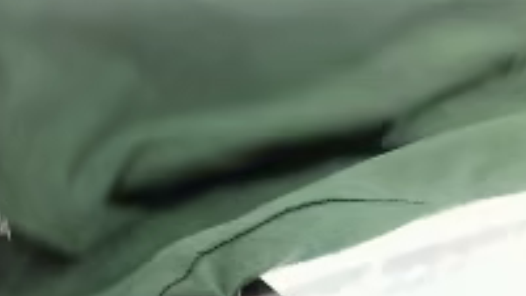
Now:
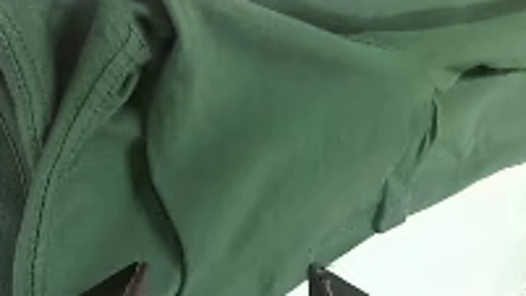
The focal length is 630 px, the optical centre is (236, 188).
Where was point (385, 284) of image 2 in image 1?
out of view
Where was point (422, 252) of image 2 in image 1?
[414, 288]
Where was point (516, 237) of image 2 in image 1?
out of view
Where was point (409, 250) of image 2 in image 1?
[395, 283]
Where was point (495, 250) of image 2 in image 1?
out of view
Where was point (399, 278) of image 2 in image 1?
out of view
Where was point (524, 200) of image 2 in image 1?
out of view
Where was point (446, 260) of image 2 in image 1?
out of view
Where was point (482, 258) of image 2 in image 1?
out of view
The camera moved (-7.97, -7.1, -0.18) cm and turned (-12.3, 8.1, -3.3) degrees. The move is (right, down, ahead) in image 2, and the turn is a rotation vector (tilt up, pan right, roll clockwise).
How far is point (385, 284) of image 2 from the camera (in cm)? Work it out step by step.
Match in image 1: out of view, so can't triangulate
Estimated depth ≈ 45.6 cm
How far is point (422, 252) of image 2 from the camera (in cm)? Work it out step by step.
Match in image 1: (414, 288)
Lens distortion: small
With the camera's turn undone = (414, 288) rotated by (12.3, -8.1, 3.3) degrees = (317, 158)
Parallax in x = 317 - 422 = -105 px
Pixels from centre = 317 - 236 = 81 px
Depth = (focal length · move right - pixels from centre · move ahead) / parallax = (630 · (-7.97) - 81 · (-0.18)) / (-105) = (-5021.1 - (-14.58)) / (-105) = -5006.52 / (-105) = 47.7 cm
